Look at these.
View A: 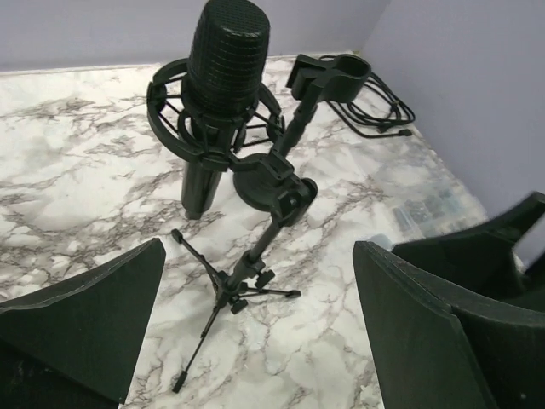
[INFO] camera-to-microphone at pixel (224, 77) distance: 183 mm
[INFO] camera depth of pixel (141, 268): 124 mm
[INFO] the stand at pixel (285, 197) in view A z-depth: 203 mm
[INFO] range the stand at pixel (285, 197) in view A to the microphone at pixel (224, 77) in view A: 77 mm
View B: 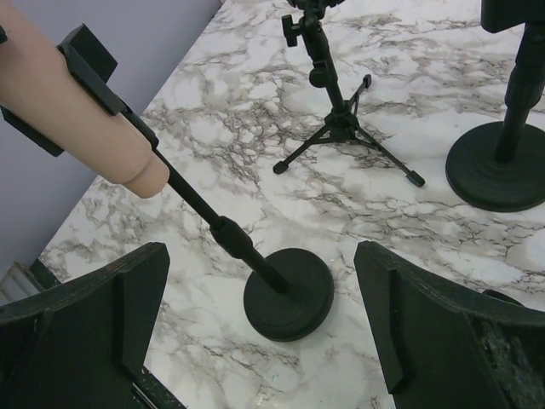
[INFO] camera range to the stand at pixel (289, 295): 379 mm
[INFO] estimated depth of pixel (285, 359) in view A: 432 mm
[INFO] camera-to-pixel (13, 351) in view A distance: 63 mm
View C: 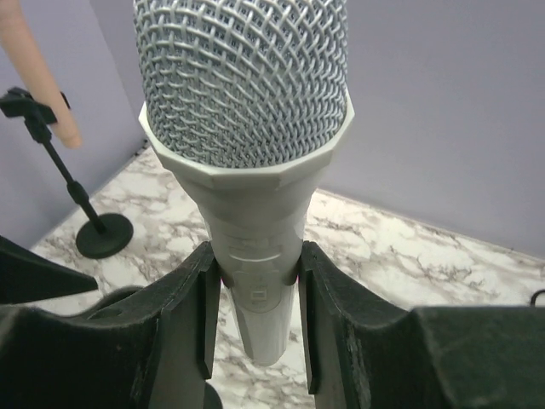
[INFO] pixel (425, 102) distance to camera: 528 mm
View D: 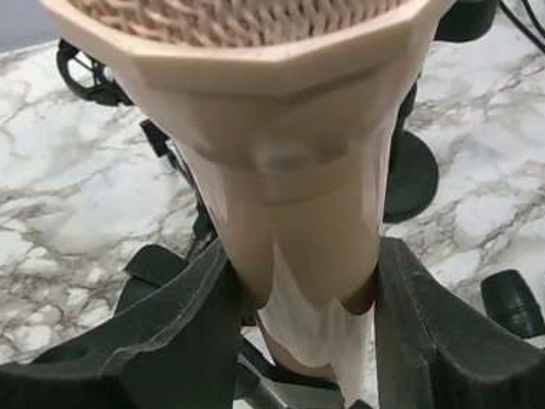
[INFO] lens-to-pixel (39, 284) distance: 536 mm
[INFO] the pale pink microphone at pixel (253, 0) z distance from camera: 60 mm
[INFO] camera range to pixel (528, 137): 585 mm
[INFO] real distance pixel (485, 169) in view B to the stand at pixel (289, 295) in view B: 255 mm
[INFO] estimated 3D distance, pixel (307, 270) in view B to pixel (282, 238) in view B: 67 mm
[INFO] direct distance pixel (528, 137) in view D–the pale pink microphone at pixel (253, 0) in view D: 597 mm
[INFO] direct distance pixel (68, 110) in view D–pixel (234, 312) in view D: 567 mm
